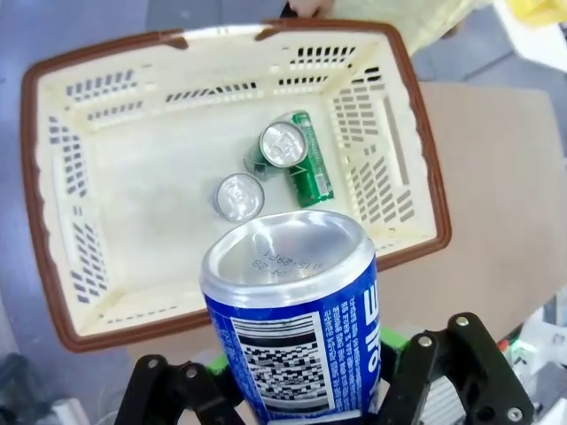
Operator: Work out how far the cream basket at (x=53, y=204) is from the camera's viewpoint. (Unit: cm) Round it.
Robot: 23
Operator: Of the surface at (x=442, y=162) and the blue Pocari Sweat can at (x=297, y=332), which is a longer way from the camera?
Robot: surface at (x=442, y=162)
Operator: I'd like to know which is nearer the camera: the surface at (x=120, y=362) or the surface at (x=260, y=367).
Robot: surface at (x=260, y=367)
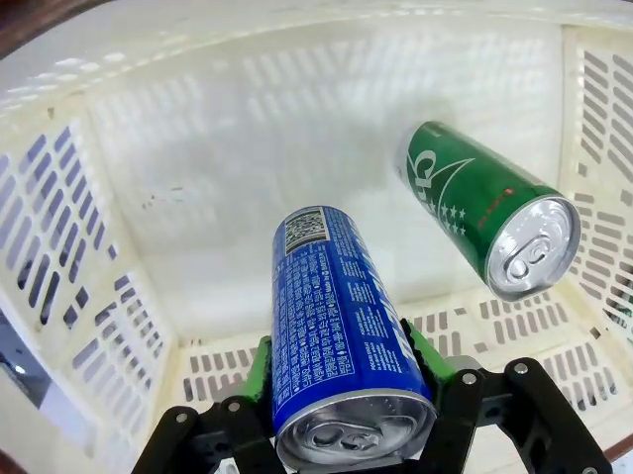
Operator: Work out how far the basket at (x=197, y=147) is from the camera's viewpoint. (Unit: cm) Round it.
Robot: 23
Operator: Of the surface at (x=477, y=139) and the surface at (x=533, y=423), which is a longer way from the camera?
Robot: surface at (x=477, y=139)
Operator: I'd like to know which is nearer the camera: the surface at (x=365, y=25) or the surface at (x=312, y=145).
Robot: surface at (x=365, y=25)
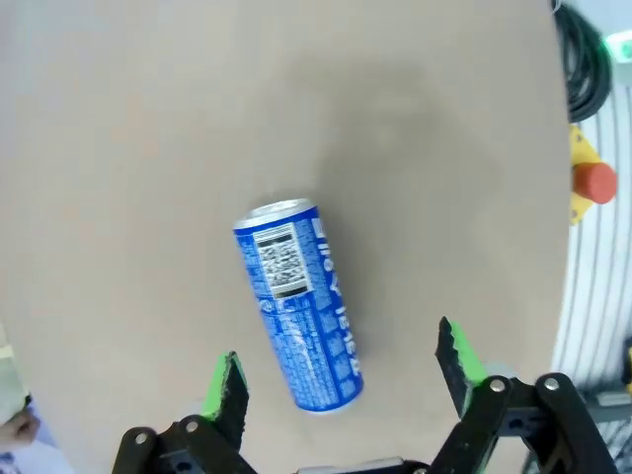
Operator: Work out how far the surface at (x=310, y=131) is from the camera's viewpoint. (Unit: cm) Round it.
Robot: 23
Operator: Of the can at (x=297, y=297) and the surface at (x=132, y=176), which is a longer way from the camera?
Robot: surface at (x=132, y=176)
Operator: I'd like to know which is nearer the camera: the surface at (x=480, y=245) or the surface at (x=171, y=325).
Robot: surface at (x=480, y=245)
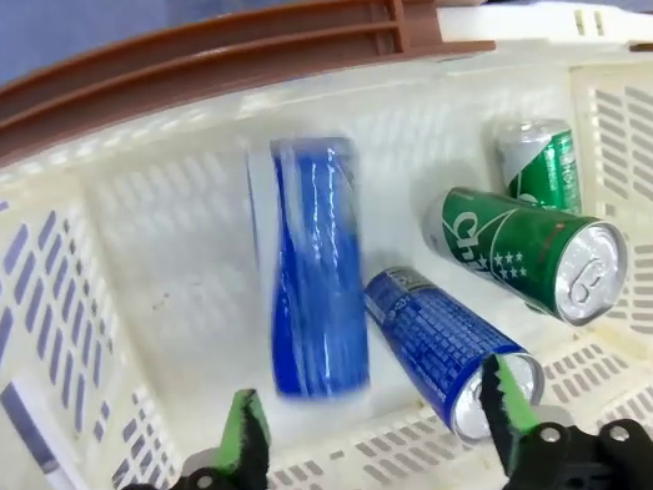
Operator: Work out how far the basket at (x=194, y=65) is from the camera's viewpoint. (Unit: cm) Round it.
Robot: 7
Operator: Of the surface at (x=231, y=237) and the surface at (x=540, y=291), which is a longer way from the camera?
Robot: surface at (x=231, y=237)
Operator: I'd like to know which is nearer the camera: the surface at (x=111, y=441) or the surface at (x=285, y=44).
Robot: surface at (x=285, y=44)
